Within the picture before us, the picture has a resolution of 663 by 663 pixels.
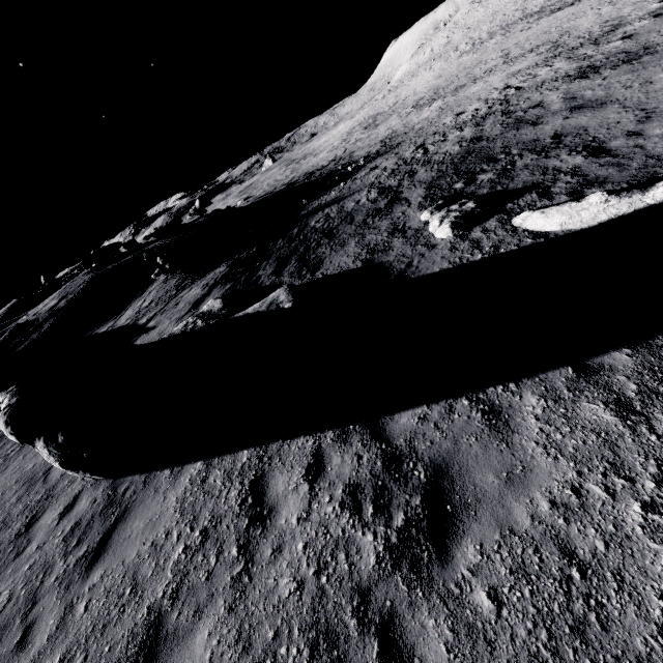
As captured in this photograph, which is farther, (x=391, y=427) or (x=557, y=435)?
(x=391, y=427)

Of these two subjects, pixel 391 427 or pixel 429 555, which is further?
pixel 391 427

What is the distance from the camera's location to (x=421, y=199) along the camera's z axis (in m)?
12.6

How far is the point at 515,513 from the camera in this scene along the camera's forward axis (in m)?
3.63

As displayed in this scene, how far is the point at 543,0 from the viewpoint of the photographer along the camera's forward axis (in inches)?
1545

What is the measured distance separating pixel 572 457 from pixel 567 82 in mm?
20220

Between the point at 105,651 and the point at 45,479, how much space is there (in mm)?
5734

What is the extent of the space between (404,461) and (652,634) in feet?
8.49

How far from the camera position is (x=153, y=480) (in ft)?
21.6

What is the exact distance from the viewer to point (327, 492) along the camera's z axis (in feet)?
15.7

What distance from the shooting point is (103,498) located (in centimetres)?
680

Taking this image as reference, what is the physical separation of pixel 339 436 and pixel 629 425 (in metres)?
3.74

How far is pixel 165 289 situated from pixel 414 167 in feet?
46.8

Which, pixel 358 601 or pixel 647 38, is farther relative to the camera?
pixel 647 38

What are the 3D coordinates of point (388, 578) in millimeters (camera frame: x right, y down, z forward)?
(637, 2738, 3674)

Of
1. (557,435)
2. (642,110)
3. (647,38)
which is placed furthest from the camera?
(647,38)

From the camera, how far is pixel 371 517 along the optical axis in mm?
4254

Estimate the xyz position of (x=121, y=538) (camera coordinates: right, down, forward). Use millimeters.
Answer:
(-3663, 3609, 5789)

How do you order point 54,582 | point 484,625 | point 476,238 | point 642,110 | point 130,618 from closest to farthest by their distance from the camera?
1. point 484,625
2. point 130,618
3. point 54,582
4. point 476,238
5. point 642,110

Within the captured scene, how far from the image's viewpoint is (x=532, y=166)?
1055 centimetres

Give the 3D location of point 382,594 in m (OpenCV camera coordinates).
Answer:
(0.56, 2.84, 3.59)

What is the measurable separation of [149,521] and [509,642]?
18.3 feet

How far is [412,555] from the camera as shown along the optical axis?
3740 mm
